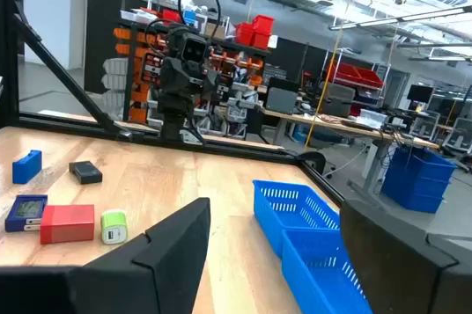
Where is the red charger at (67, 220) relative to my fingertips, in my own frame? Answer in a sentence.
For the tool tip to get to the red charger at (67, 220), move it 22.4 cm to the left, 12.9 cm down and 19.4 cm forward.

